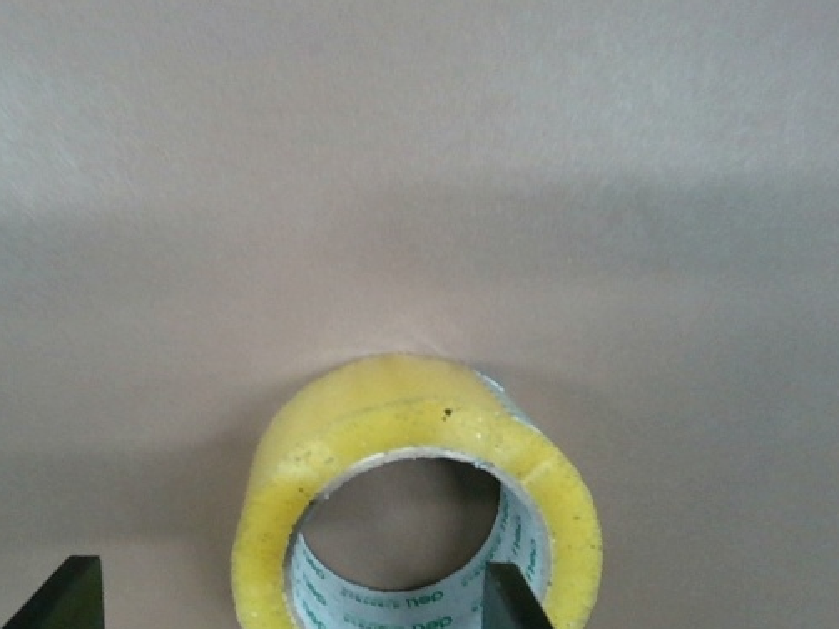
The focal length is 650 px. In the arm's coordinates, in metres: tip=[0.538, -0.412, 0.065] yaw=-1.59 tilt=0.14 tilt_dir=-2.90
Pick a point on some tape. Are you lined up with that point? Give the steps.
Tape: at (296, 514)
Where the gripper would land: (295, 557)
Error right in the image ≈ 0.001 m
Error up in the image ≈ 0.014 m
Image right, in the arm's axes = (cos(yaw), sin(yaw)) = (cos(-1.59), sin(-1.59)) = (-0.019, -1.000)
Image up, in the arm's axes = (-sin(yaw), cos(yaw)) = (1.000, -0.019)
Move = error right · image right + error up · image up = 0.001 · (-0.019, -1.000) + 0.014 · (1.000, -0.019) = (0.014, -0.001) m
New position = tip + move = (0.538, -0.412) + (0.014, -0.001) = (0.552, -0.413) m
Distance to move = √(0.014² + (-0.001)²) = 0.014 m
Lined up (within 0.02 m)? 0.014 < 0.02, so yes
